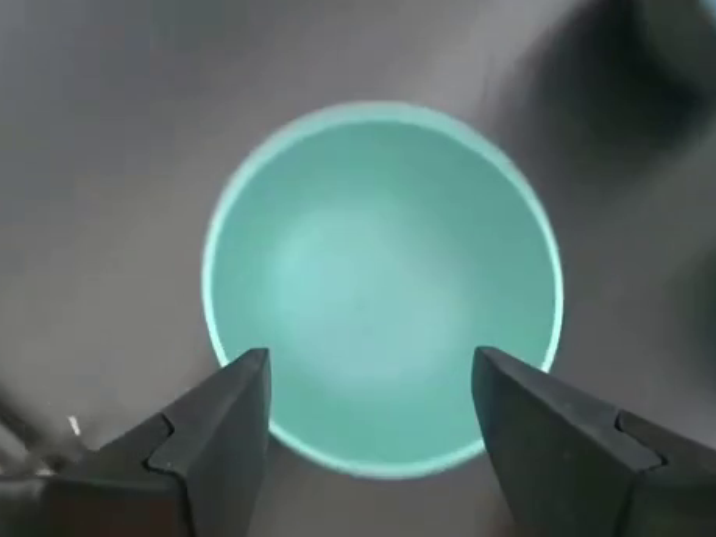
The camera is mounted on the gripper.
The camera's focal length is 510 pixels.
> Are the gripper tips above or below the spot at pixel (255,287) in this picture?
below
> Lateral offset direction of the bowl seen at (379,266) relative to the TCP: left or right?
right
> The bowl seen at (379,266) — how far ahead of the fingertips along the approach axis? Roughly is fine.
16 centimetres
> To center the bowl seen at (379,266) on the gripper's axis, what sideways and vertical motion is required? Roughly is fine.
2 centimetres right, then 3 centimetres down
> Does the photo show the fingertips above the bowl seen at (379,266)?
no
